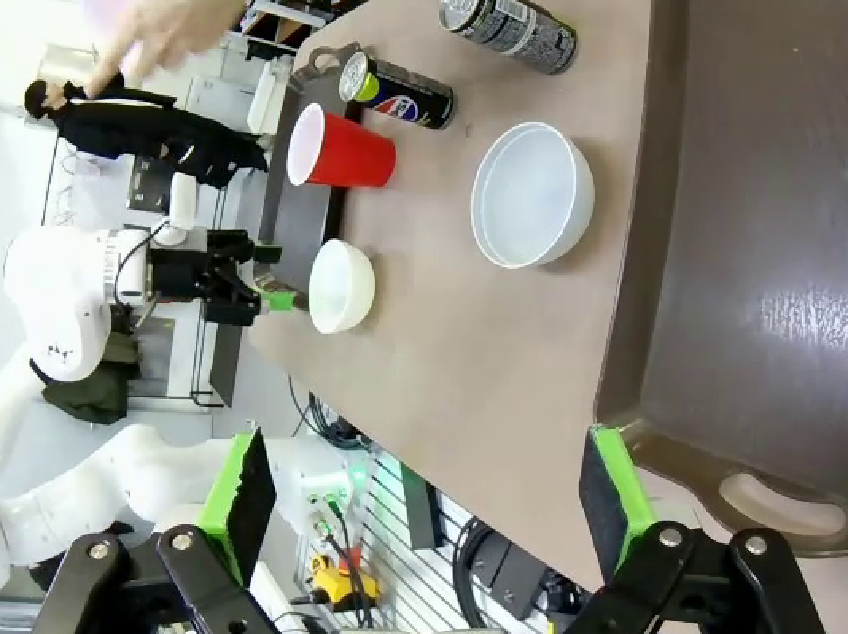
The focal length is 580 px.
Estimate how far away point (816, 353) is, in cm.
26.8
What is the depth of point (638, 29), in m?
0.397
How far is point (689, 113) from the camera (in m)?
0.354
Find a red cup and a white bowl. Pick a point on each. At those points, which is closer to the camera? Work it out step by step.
Red cup: pixel (334, 153), depth ~ 61.4 cm
White bowl: pixel (532, 197), depth ~ 47.1 cm
Compare the depths: 47.1 < 61.4
Answer: white bowl
